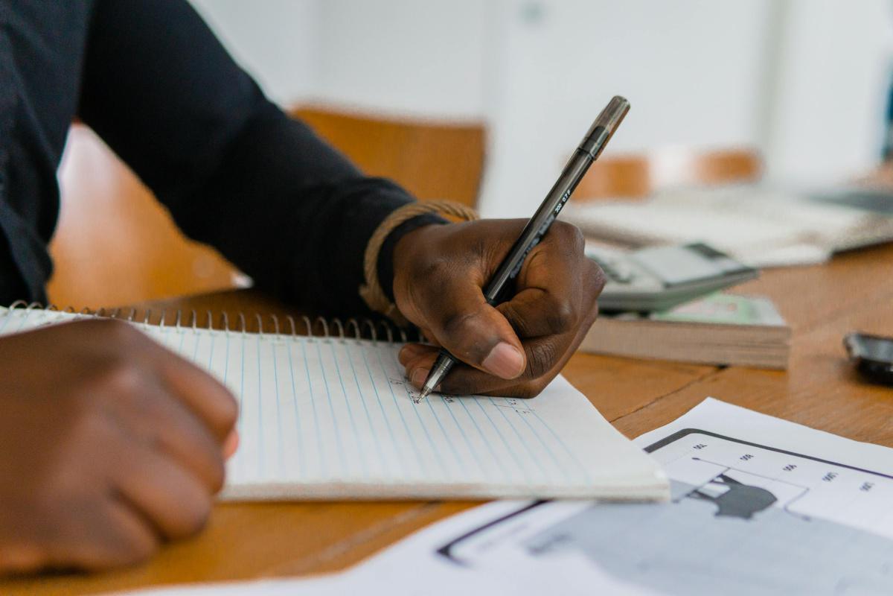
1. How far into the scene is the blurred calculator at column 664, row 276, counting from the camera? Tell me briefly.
That's 26.4 in.
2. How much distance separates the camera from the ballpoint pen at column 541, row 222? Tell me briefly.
It's about 21.6 in away.
